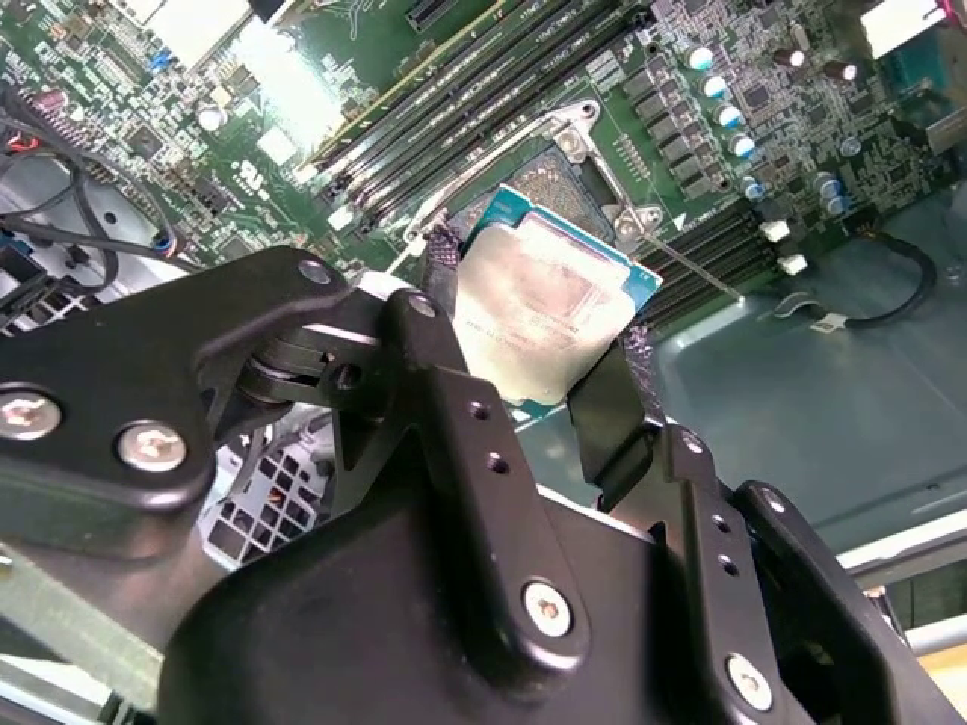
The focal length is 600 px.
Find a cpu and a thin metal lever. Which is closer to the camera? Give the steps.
Cpu: pixel (529, 317), depth ≈ 14.3 cm
Thin metal lever: pixel (683, 262), depth ≈ 28.1 cm
Comparison: 14.3 < 28.1
Closer to the camera: cpu
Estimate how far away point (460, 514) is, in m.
0.070
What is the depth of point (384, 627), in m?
0.059
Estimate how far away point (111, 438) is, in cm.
6.0
